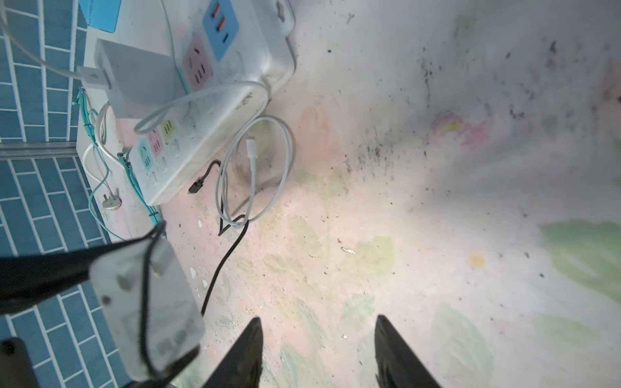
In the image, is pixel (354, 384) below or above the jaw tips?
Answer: below
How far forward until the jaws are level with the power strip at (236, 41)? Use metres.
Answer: 0.121
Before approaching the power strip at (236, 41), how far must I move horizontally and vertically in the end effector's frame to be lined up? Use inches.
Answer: left by 2.2; up by 4.5
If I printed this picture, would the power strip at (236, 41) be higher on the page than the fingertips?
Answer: yes
